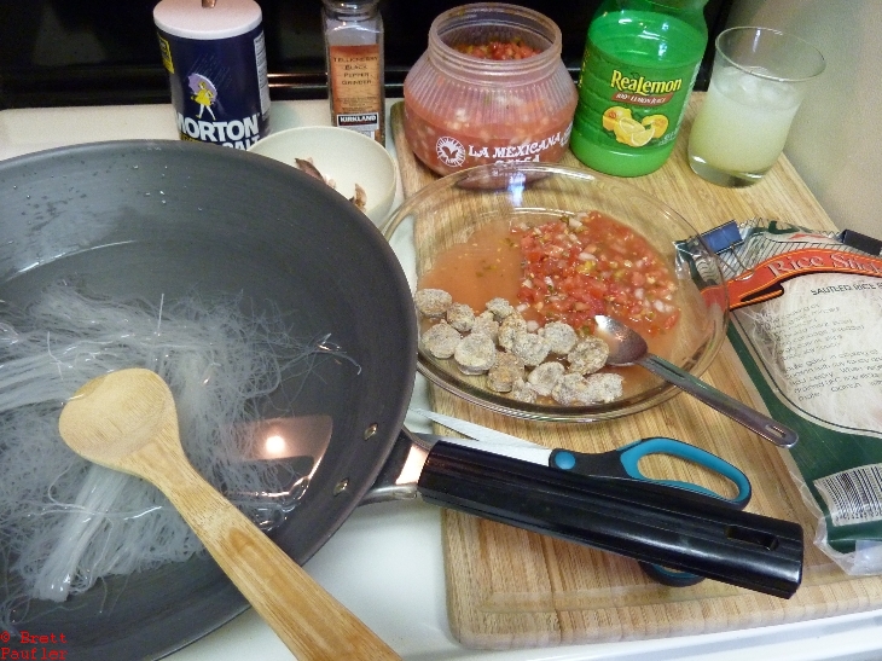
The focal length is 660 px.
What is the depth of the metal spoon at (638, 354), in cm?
56.7
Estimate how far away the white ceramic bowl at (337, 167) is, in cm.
77.7
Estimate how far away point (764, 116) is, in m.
0.789
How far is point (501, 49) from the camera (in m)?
0.788
